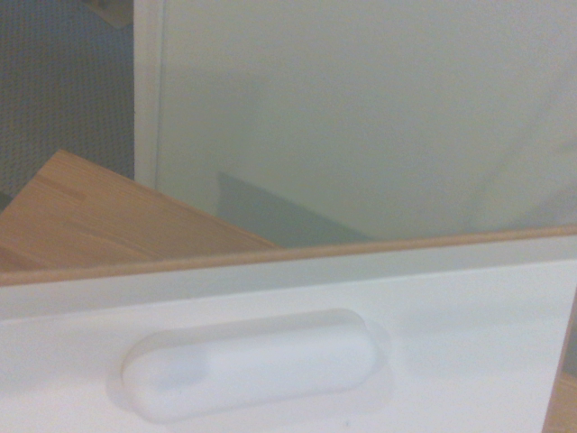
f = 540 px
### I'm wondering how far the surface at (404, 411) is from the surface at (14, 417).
218 mm

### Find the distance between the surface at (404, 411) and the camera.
339 mm

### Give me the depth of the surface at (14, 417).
259 mm

